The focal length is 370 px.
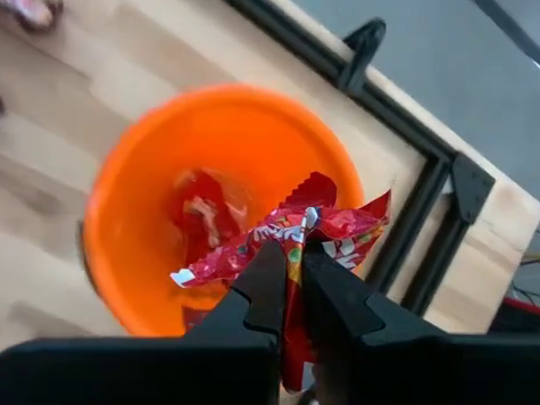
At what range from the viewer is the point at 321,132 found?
0.743 feet

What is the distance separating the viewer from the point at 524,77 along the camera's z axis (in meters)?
1.574

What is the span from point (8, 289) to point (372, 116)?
373 mm

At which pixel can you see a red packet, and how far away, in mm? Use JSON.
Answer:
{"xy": [295, 231], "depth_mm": 106}

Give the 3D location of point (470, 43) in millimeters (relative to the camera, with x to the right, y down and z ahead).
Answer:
(800, -634, 1473)

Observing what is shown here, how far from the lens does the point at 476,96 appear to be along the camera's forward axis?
4.894 feet

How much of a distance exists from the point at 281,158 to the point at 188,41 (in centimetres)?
14.9

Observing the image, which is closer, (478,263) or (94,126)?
(94,126)

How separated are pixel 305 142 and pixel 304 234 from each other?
0.144 m

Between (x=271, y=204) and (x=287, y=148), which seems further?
(x=271, y=204)

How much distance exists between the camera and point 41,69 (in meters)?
0.299

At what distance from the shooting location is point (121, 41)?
12.44 inches

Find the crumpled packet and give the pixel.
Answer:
(243, 257)

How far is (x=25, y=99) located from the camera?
0.974 ft

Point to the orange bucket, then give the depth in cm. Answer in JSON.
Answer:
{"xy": [243, 125], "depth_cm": 25.5}

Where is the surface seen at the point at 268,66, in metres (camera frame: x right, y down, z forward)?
(-0.001, -0.131, 0.356)

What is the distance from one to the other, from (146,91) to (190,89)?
1.54 inches

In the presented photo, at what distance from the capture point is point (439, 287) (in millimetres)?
424

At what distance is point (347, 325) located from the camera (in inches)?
2.53

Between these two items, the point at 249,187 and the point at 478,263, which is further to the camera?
the point at 478,263
